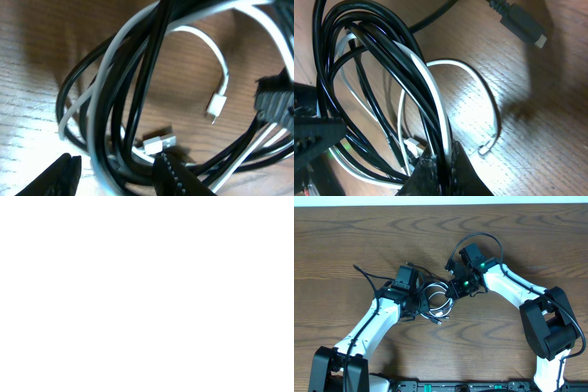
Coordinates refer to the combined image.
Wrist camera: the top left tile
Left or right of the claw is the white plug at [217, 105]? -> right
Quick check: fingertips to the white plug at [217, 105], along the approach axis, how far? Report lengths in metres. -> 0.083 m
